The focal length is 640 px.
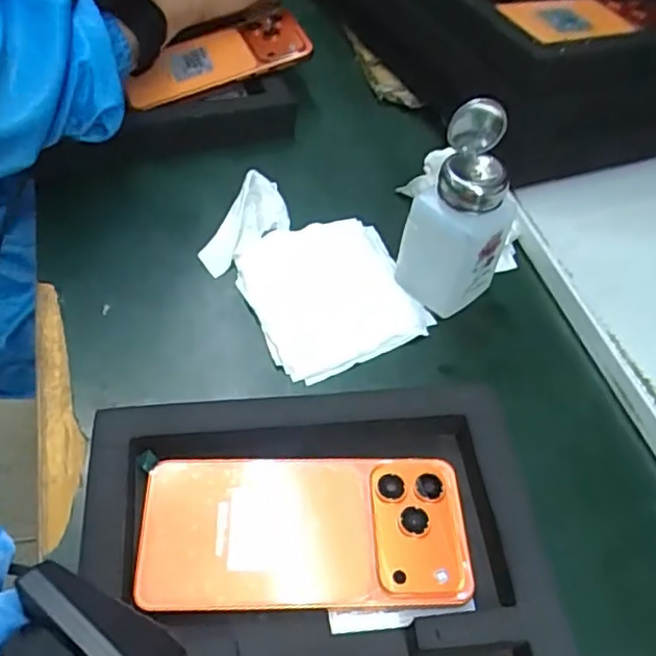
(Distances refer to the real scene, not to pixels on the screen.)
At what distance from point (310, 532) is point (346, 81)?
437 millimetres

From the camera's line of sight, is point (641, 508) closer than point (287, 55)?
Yes

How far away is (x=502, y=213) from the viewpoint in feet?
1.281

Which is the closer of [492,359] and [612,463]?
[612,463]

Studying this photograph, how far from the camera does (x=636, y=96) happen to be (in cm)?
47.9

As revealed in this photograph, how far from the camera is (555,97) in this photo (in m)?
0.450

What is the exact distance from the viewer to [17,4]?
1.280 feet

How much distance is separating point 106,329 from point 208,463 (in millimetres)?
139

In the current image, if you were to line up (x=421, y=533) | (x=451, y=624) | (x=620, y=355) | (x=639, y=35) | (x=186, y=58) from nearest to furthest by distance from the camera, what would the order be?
(x=451, y=624) → (x=421, y=533) → (x=620, y=355) → (x=639, y=35) → (x=186, y=58)

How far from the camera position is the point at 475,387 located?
0.363m

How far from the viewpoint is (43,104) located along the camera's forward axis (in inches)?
16.28

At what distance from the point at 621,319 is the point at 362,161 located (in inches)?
9.40

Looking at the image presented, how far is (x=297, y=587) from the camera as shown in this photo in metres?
0.304

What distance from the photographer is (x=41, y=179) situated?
1.637 feet

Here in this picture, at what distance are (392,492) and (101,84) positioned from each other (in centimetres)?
32.8

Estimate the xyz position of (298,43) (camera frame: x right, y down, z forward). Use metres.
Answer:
(-0.025, -0.242, 0.543)

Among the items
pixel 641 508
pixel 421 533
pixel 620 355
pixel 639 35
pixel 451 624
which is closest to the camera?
pixel 451 624

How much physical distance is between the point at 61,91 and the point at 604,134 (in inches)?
15.50

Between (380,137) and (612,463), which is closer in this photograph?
(612,463)

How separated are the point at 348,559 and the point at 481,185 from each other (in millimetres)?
221

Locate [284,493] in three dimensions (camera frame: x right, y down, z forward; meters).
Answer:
(-0.023, 0.086, 0.334)

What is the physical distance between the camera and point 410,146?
21.06 inches

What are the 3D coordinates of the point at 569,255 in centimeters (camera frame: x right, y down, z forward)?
(17.3, -5.2, 45.8)
